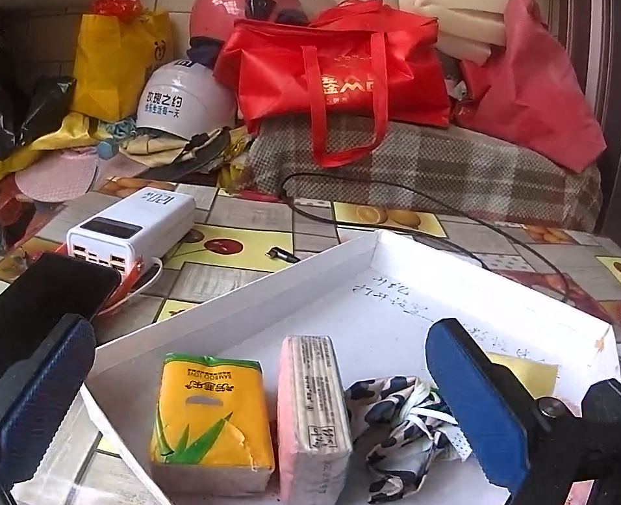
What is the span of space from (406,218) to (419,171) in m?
0.164

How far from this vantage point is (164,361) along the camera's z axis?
0.635 feet

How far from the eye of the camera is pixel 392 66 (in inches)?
23.59

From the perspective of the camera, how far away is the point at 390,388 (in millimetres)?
193

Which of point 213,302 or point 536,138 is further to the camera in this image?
point 536,138

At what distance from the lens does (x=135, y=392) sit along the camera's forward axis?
0.193 meters

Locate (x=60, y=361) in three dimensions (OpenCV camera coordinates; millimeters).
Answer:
(-60, 28, 82)

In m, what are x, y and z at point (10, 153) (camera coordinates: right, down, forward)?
(-0.606, -0.190, 0.629)

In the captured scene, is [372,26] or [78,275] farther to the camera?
[372,26]

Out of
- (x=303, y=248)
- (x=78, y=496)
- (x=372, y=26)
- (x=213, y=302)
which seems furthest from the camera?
(x=372, y=26)

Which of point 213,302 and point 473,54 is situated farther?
point 473,54

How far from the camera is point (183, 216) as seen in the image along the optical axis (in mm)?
391

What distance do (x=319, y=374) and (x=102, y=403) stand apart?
111mm

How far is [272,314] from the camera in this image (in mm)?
281

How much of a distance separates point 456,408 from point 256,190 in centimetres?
62.6

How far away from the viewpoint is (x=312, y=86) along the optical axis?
602 mm

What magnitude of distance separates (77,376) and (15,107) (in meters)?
0.847

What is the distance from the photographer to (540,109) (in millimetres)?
624

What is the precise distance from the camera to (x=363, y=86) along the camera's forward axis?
0.601m

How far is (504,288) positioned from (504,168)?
1.438 ft

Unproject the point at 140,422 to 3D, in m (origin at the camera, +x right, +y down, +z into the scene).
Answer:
(-0.086, 0.092, 0.184)

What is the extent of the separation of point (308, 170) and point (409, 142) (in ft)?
0.606

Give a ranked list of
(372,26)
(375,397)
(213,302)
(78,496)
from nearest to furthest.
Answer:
(78,496), (375,397), (213,302), (372,26)
